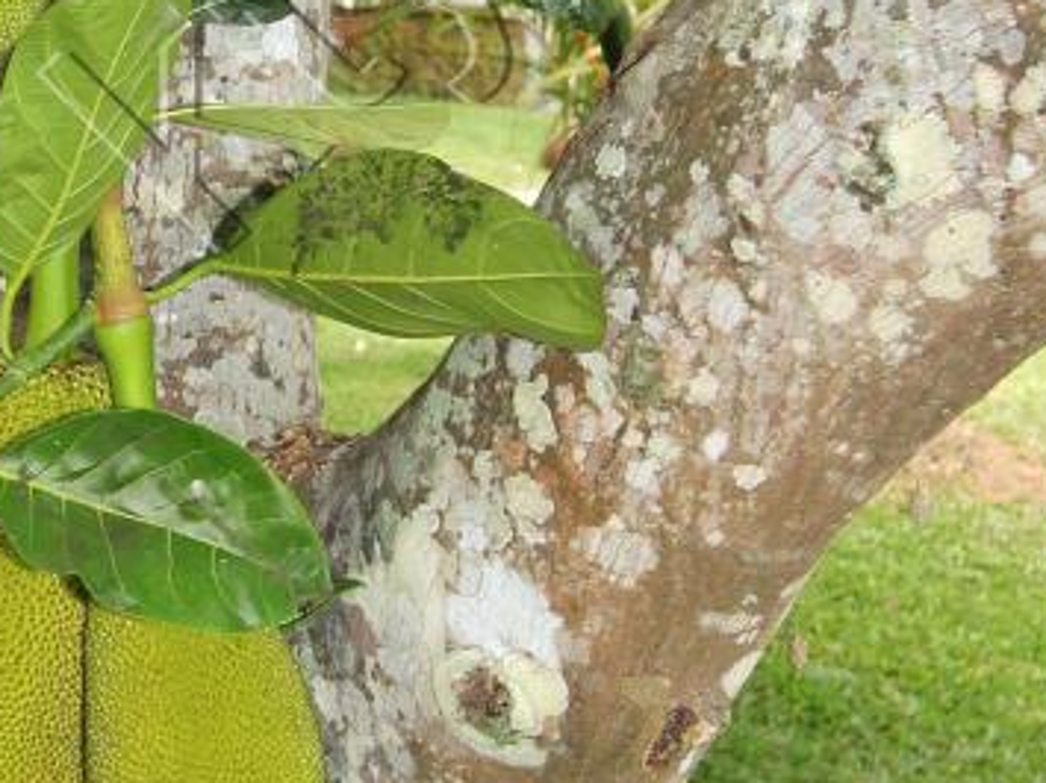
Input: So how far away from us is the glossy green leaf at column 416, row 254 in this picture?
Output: 151.7 centimeters.
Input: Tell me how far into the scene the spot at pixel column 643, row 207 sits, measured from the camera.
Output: It's roughly 169.9 centimeters from the lens.
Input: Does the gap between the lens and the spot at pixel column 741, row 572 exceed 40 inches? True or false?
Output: true
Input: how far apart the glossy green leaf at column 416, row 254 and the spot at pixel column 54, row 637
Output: 20.6 centimeters
